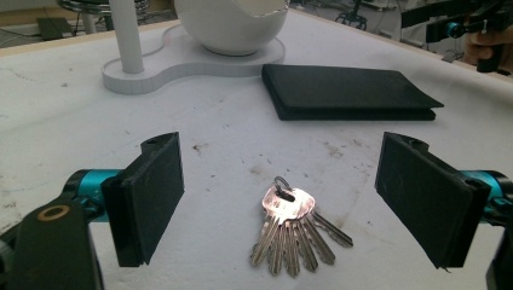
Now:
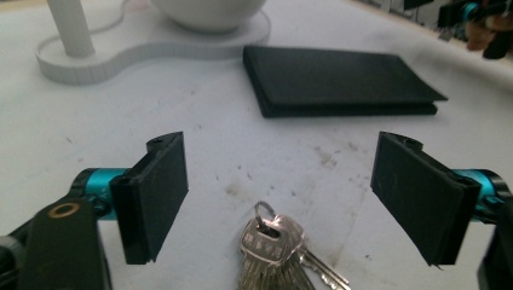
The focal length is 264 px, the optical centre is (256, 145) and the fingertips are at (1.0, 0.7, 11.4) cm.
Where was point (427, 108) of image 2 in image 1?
[426, 114]
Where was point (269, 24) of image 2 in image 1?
[283, 48]
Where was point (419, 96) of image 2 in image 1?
[417, 102]
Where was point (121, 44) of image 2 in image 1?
[164, 64]
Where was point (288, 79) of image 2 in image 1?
[300, 88]
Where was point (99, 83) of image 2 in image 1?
[147, 94]
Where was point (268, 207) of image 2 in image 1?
[285, 181]
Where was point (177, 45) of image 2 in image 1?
[207, 64]
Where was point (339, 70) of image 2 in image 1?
[345, 82]
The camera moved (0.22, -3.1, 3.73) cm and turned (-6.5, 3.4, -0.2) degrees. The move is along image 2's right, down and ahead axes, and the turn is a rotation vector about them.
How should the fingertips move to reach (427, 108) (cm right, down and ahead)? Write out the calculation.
In image 1: (426, 114)
Lens distortion: small
Without the rotation = (426, 114) rotated by (6.5, -3.4, 0.2) degrees = (408, 85)
Shift in y = 85 - 108 = -23 px
Pixels from centre = 85 - 145 = -60 px
Depth = (focal length * move down - pixels from centre * move ahead) / shift = (264 * (-3.1) - (-60) * 3.73) / (-23) = (-818.4 - (-223.8)) / (-23) = -594.6 / (-23) = 25.9 cm
Right of the camera ~ 17.0 cm
Down from the camera ~ -3.7 cm
From the fingertips = (right, down, depth) - fingertips = (17.0, -3.7, 25.9) - (1.0, 0.7, 11.4) = (16.0, -4.4, 14.5) cm
Would closing now pinch that exact spot? no
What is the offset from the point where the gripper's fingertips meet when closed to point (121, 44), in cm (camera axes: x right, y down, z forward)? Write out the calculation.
In image 1: (164, 64)
Lens distortion: small
Without the rotation = (164, 64) rotated by (6.5, -3.4, 0.2) degrees = (142, 27)
Shift in x = 142 - 121 = 21 px
Pixels from centre = 142 - 256 = -114 px
Depth = (focal length * move right - pixels from centre * move ahead) / shift = (264 * 0.22 - (-114) * 3.73) / 21 = (58.08 - (-425.22)) / 21 = 483.3 / 21 = 23.0 cm
Right of the camera ~ -11.9 cm
Down from the camera ~ -8.9 cm
From the fingertips = (right, down, depth) - fingertips = (-11.9, -8.9, 23.0) - (1.0, 0.7, 11.4) = (-12.9, -9.6, 11.6) cm
Would closing now pinch that exact spot? no
